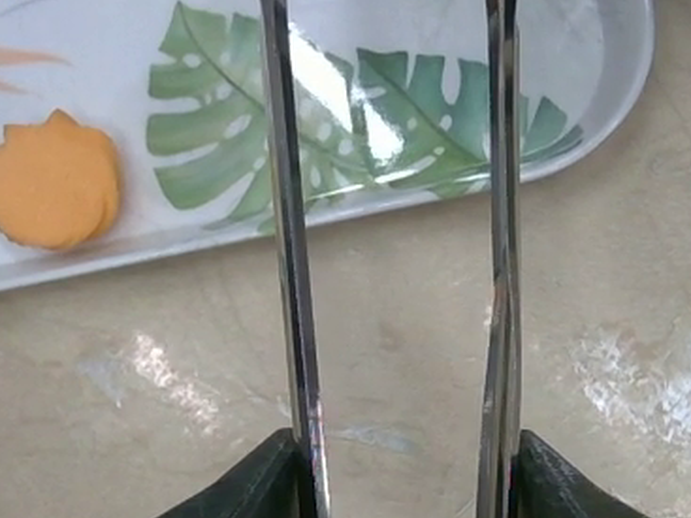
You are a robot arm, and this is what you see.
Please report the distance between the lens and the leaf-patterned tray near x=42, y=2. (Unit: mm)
235 millimetres

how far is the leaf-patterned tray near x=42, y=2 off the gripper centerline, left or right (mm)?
left 118 millimetres

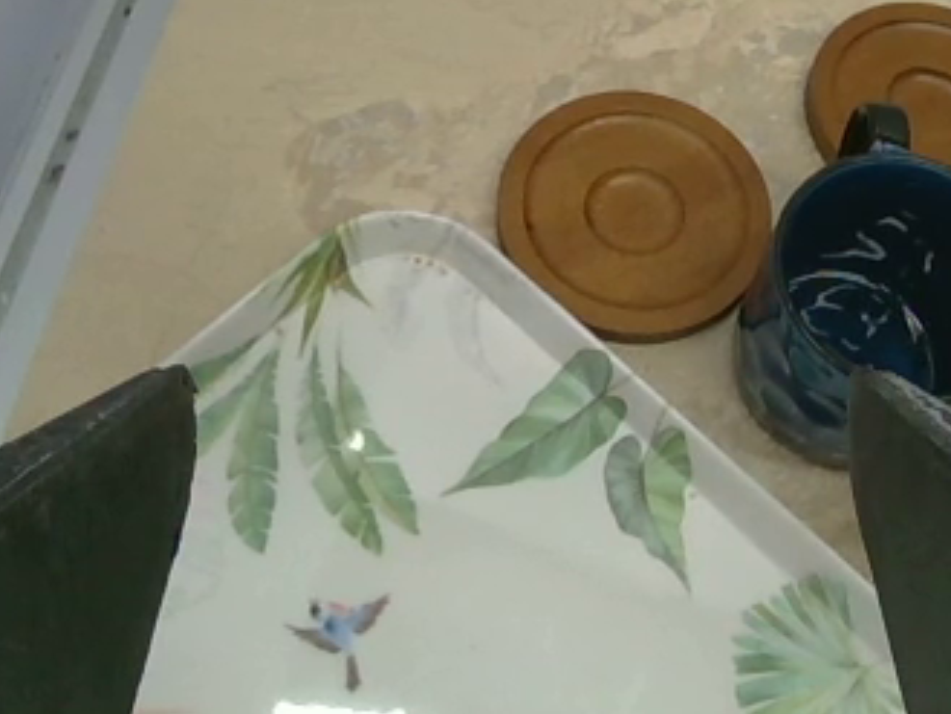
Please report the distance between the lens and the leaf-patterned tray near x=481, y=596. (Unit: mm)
376 millimetres

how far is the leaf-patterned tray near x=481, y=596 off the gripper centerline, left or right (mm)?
left 24 millimetres

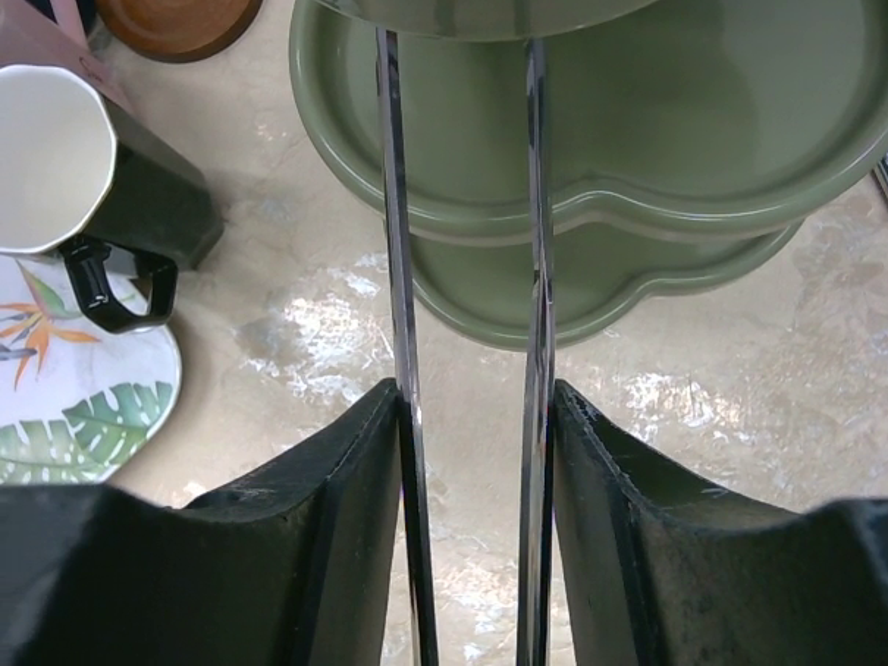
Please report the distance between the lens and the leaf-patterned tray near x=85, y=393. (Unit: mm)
339 millimetres

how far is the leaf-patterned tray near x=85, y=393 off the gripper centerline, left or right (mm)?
left 234 millimetres

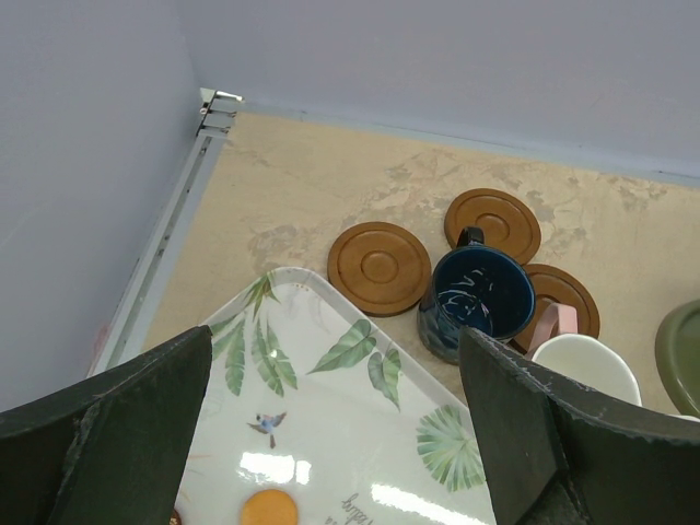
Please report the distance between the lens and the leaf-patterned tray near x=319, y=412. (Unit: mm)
376 millimetres

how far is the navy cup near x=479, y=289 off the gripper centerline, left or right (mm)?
right 127 millimetres

